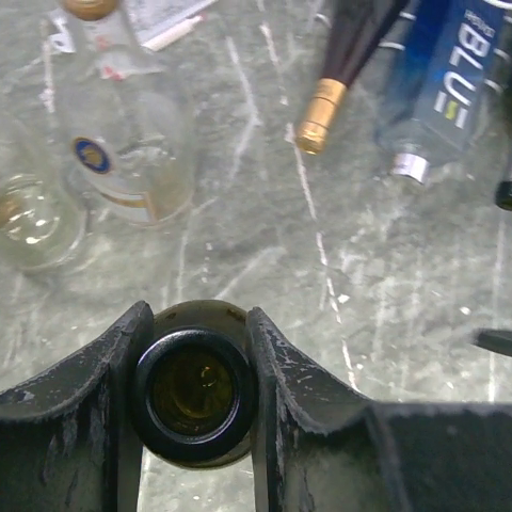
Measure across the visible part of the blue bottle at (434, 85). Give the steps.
Physical span ≈ 8.8 cm
Edges: (393, 68), (481, 106)
Span in the image = √((481 - 393)² + (106 - 68)²) = 96 px
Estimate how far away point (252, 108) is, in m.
0.449
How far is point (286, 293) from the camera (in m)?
0.411
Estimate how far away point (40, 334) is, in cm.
39.4
